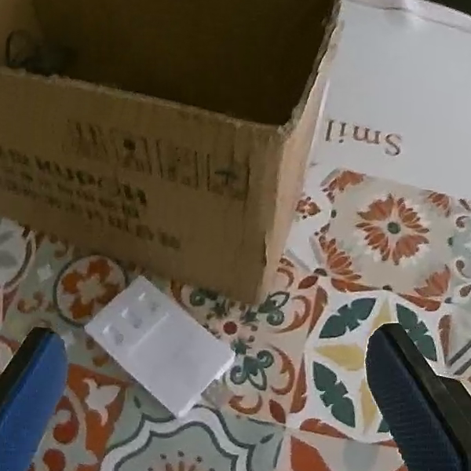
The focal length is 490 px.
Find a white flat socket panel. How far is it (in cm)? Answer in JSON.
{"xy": [161, 355], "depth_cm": 25.6}
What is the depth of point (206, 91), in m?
0.359
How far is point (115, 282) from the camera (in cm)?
30.2
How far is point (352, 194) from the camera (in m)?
0.341
